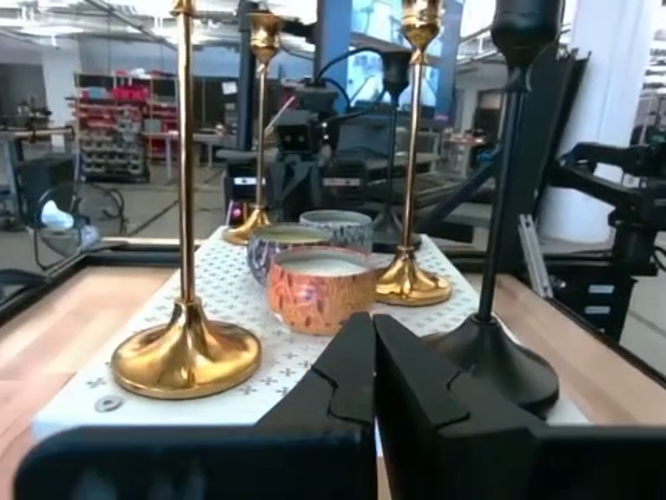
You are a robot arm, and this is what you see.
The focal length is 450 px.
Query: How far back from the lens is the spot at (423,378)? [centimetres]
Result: 7.2 cm.
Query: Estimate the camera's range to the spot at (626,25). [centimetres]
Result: 227.2 cm.
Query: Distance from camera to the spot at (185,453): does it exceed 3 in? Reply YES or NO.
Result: NO.
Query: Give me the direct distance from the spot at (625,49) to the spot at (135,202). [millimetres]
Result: 3607 mm.
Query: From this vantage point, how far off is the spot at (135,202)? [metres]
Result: 3.849 m.
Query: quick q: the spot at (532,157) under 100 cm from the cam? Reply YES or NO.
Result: YES.
